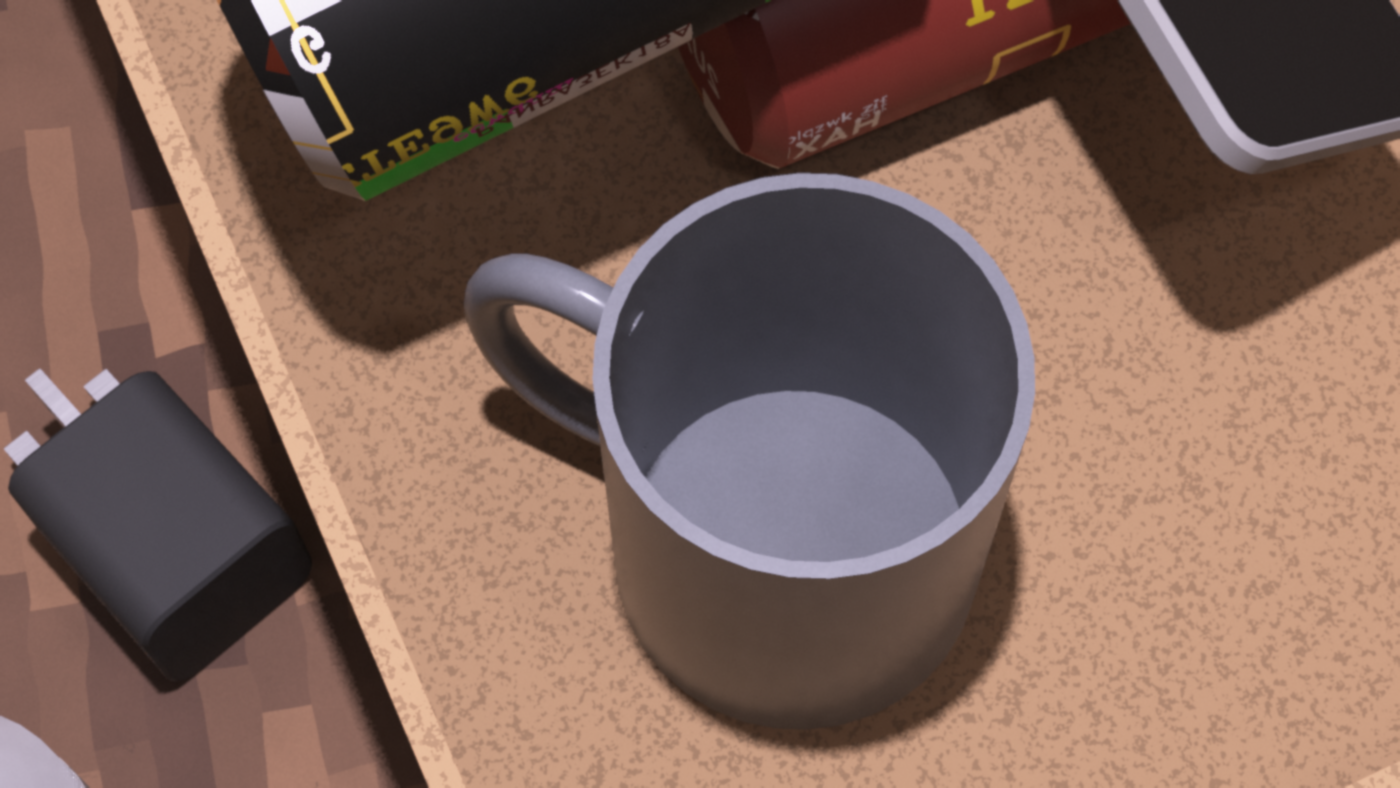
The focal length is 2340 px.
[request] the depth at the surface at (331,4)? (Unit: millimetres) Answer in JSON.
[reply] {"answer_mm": 424}
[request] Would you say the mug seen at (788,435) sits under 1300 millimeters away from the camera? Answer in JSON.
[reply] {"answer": true}
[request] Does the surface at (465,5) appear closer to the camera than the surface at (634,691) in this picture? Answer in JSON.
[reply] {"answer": true}
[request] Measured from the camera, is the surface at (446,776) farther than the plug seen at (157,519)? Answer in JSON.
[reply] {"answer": false}
